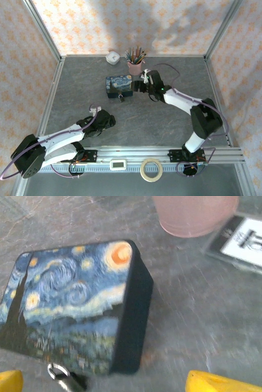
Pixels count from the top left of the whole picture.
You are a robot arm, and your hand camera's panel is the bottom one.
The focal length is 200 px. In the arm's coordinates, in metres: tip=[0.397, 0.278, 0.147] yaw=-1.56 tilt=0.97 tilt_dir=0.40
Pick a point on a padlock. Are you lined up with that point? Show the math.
Padlock: at (68, 379)
Going straight down, the gripper lands at: (165, 386)
Gap right in the picture: about -0.101 m
Gap up in the picture: about 0.008 m
Picture right, in the arm's axes = (cos(yaw), sin(yaw)) = (cos(-1.56), sin(-1.56)) = (0.011, -1.000)
Picture up, in the arm's axes = (-sin(yaw), cos(yaw)) = (1.000, 0.011)
Move = gap right * picture right + gap up * picture up = -0.101 * (0.011, -1.000) + 0.008 * (1.000, 0.011) = (0.007, 0.101) m
Goal = tip + move = (0.397, 0.278) + (0.007, 0.101) = (0.404, 0.379) m
Length of the move = sqrt(0.007^2 + 0.101^2) = 0.101 m
Lined up (within 0.02 m)? 0.101 >= 0.02, so no
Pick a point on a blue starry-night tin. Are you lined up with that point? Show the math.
Blue starry-night tin: at (73, 308)
Going straight down, the gripper lands at: (165, 386)
Gap right in the picture: about -0.062 m
Gap up in the picture: about 0.069 m
Picture right, in the arm's axes = (cos(yaw), sin(yaw)) = (cos(-1.56), sin(-1.56)) = (0.011, -1.000)
Picture up, in the arm's axes = (-sin(yaw), cos(yaw)) = (1.000, 0.011)
Move = gap right * picture right + gap up * picture up = -0.062 * (0.011, -1.000) + 0.069 * (1.000, 0.011) = (0.068, 0.063) m
Goal = tip + move = (0.397, 0.278) + (0.068, 0.063) = (0.465, 0.341) m
Length of the move = sqrt(0.068^2 + 0.063^2) = 0.093 m
Lined up (within 0.02 m)? 0.093 >= 0.02, so no
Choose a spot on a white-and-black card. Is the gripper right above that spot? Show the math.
White-and-black card: at (242, 238)
Going straight down, the gripper lands at: (165, 386)
Gap right in the picture: about 0.099 m
Gap up in the picture: about 0.139 m
Picture right, in the arm's axes = (cos(yaw), sin(yaw)) = (cos(-1.56), sin(-1.56)) = (0.011, -1.000)
Picture up, in the arm's axes = (-sin(yaw), cos(yaw)) = (1.000, 0.011)
Move = gap right * picture right + gap up * picture up = 0.099 * (0.011, -1.000) + 0.139 * (1.000, 0.011) = (0.140, -0.097) m
Goal = tip + move = (0.397, 0.278) + (0.140, -0.097) = (0.537, 0.181) m
Length of the move = sqrt(0.140^2 + (-0.097)^2) = 0.170 m
Lined up (within 0.02 m)? 0.170 >= 0.02, so no
